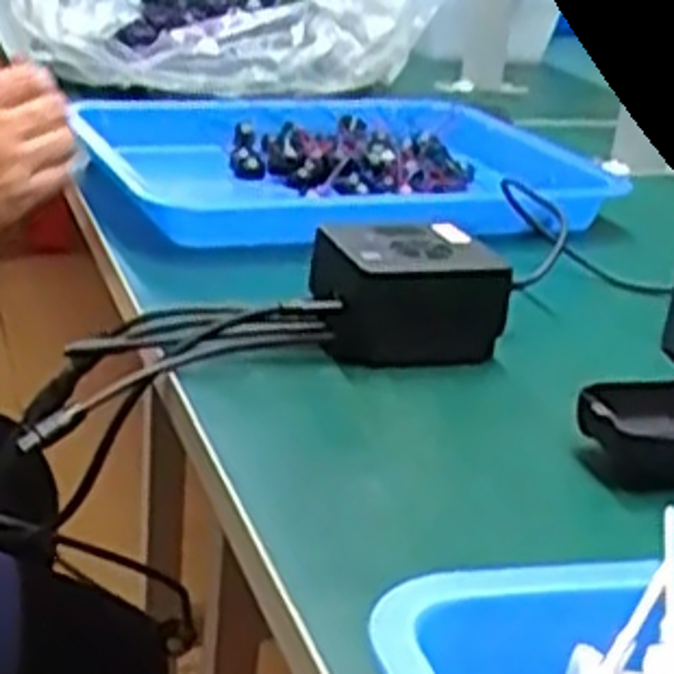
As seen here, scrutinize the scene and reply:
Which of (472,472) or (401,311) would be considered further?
(401,311)

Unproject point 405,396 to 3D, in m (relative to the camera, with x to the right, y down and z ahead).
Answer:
(0.031, 0.027, 0.581)

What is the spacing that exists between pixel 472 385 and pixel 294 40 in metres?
0.577

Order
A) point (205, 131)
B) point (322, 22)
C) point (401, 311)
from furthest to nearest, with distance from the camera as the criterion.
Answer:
point (322, 22)
point (205, 131)
point (401, 311)

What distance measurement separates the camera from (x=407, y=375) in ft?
1.977

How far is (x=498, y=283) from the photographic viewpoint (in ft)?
2.009

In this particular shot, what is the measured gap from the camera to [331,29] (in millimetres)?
1119

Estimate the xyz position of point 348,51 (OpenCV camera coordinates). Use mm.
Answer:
(9, -247, 1141)

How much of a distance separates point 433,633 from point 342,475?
0.152 meters

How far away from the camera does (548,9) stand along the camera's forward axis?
141.2 centimetres

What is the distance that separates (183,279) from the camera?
0.779m

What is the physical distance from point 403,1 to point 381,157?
0.310 meters

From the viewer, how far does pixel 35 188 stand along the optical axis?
0.753m

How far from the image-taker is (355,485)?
500 mm

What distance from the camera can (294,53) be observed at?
3.622 feet

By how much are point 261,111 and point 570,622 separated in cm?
66.0

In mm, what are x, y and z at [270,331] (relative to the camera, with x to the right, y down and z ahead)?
(-31, -2, 602)

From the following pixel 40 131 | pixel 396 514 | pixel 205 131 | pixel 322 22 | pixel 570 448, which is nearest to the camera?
pixel 396 514

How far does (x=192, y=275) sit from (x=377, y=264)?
20.7 centimetres

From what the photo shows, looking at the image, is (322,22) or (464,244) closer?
(464,244)

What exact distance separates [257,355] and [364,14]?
2.020 feet

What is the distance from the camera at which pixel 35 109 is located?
747 mm

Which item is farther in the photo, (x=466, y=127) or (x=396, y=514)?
(x=466, y=127)
